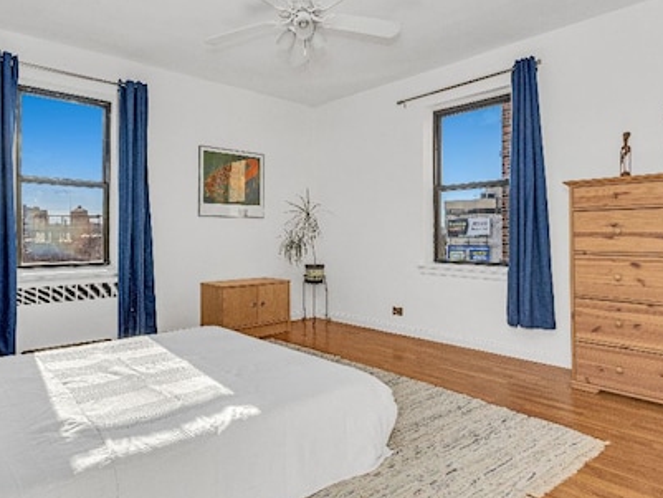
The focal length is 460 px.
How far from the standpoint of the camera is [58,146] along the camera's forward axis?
385 cm

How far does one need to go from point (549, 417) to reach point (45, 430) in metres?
2.72

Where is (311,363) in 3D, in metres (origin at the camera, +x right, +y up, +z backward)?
(-0.12, -0.58, -2.41)

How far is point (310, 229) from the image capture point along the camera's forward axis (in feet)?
19.4

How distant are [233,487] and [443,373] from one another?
244cm

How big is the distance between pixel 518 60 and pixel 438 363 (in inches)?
104

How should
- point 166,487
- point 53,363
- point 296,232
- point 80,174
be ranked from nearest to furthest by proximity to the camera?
1. point 166,487
2. point 53,363
3. point 80,174
4. point 296,232

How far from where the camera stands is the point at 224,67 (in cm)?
444

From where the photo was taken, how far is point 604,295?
3.46 meters

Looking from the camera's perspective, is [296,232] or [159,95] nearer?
[159,95]

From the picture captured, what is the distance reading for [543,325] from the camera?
407 centimetres

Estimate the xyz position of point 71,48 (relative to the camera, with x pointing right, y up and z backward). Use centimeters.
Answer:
(-234, 180, -377)

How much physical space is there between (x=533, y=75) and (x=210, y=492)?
3930mm

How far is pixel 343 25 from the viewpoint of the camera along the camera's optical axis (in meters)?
2.97

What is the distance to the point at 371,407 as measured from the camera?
2.19 m

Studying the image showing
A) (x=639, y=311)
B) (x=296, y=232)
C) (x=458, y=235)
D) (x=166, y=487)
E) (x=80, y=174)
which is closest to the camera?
(x=166, y=487)

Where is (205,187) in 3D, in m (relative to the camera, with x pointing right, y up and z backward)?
(-1.39, 0.67, -4.86)

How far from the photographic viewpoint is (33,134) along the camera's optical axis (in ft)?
12.1

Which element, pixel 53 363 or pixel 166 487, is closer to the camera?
pixel 166 487

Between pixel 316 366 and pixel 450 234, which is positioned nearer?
pixel 316 366

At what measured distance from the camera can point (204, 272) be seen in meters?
4.89

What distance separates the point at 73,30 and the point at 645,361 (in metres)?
4.75

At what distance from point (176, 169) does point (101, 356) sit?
266cm
